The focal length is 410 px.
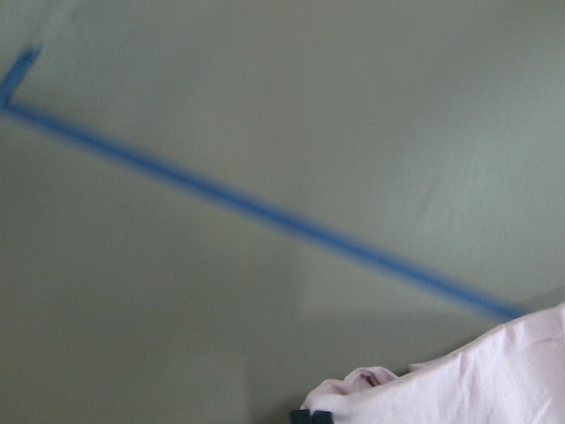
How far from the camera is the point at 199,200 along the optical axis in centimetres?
23.4

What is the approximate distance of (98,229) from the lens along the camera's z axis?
0.730 ft

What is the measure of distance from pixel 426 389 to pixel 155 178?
0.187 m

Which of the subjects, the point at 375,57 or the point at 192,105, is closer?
the point at 192,105

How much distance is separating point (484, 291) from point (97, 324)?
0.701 ft

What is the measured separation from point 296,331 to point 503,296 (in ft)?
0.408

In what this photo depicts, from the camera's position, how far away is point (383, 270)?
23.4cm

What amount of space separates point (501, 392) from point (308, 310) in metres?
0.114

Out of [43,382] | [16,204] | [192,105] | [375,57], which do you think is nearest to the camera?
[43,382]

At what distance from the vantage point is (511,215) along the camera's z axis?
0.256 metres

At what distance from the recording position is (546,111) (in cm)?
28.4

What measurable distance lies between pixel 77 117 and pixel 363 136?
0.564 feet

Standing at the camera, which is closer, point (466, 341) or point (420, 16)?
point (466, 341)

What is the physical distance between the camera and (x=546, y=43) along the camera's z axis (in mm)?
304

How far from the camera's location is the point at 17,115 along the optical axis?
235mm

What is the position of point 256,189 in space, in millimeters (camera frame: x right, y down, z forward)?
(-15, -15, 240)

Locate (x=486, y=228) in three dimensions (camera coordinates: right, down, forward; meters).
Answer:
(0.125, 0.009, 0.251)

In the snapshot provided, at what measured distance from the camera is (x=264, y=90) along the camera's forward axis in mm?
261

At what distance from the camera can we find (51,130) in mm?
235

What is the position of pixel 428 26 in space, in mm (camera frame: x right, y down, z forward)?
(104, -134, 293)

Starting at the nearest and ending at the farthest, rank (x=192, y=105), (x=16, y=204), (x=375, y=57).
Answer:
1. (x=16, y=204)
2. (x=192, y=105)
3. (x=375, y=57)

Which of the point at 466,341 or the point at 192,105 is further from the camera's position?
the point at 192,105

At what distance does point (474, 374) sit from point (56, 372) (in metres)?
0.215
